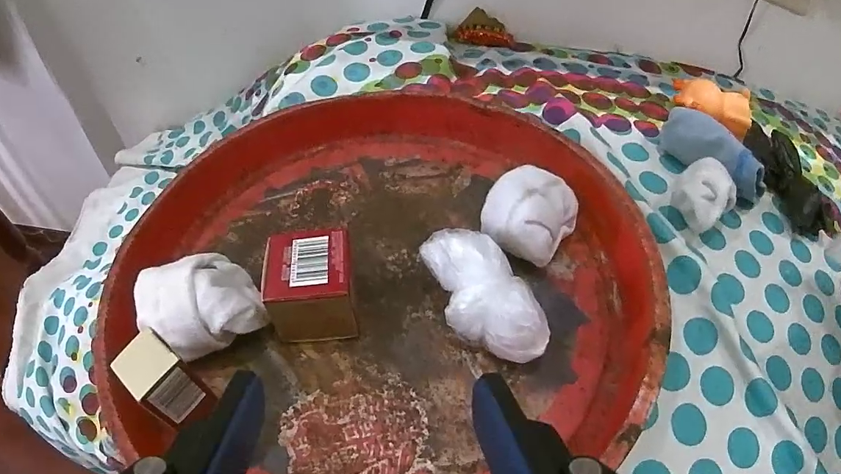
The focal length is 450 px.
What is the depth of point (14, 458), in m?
0.806
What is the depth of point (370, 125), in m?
0.350
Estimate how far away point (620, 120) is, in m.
0.341
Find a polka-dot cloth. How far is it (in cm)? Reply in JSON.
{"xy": [743, 395], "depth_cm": 18.2}
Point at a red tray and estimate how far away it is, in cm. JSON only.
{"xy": [396, 166], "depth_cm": 33.2}
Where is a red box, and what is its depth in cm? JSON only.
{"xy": [306, 283], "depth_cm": 22.1}
